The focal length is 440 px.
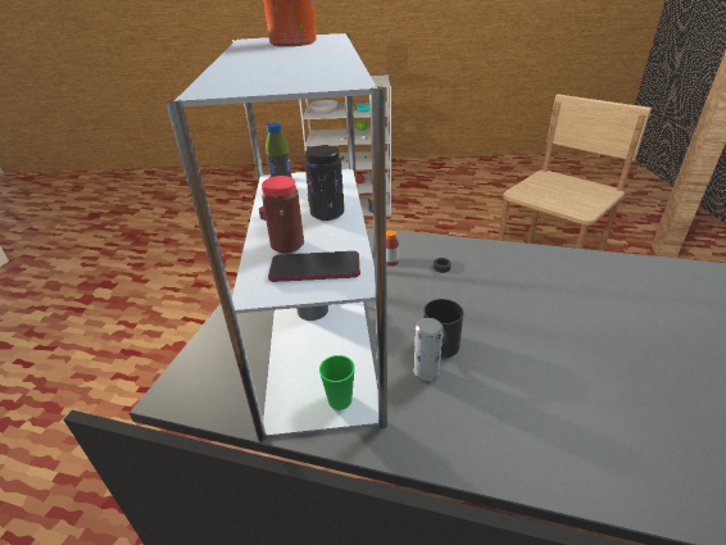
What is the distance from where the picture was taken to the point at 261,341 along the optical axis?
1.041m

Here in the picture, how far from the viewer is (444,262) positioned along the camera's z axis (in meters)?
1.266

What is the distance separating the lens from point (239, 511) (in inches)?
30.38

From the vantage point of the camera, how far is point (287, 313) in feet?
3.645

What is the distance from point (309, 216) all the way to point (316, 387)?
1.154ft

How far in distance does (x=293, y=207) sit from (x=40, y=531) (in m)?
1.417

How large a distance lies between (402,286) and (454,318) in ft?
0.758

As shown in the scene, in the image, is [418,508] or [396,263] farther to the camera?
[396,263]

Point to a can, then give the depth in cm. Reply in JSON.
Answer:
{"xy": [427, 349], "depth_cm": 87.0}

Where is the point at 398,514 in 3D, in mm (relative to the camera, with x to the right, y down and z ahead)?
(50, 343, 638)

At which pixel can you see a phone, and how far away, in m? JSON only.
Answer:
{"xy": [314, 266], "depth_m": 0.729}

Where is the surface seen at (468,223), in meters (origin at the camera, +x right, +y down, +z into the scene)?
(0.685, -0.314, 2.858)

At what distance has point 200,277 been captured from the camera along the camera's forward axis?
246.8 centimetres

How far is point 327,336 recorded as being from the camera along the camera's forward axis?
3.405 ft

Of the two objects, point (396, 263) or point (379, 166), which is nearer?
point (379, 166)

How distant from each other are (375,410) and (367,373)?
0.095 metres

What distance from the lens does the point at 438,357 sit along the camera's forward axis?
35.10 inches

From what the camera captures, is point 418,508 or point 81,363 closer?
point 418,508

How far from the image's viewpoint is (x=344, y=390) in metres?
0.830

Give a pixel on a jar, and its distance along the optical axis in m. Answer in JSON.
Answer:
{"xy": [282, 213], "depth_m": 0.729}
